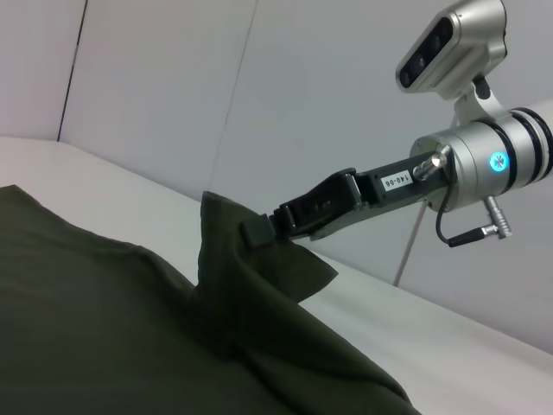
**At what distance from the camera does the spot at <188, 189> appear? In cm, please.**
Approx. 102.3 centimetres.

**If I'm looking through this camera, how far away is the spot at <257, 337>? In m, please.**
Approx. 0.442 metres.

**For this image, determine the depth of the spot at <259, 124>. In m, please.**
Approx. 0.939 metres.

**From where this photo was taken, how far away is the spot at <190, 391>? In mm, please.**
Approx. 370 millimetres.

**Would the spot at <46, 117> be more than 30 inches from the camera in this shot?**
Yes.

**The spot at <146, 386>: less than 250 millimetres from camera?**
No.

